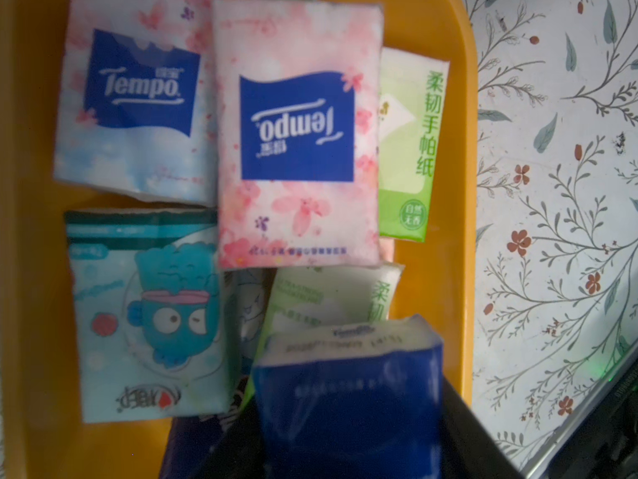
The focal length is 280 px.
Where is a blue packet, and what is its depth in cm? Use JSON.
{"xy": [347, 383], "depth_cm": 6.3}
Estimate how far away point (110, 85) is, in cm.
9.1
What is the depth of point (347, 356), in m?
0.064
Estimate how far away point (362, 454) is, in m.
0.064
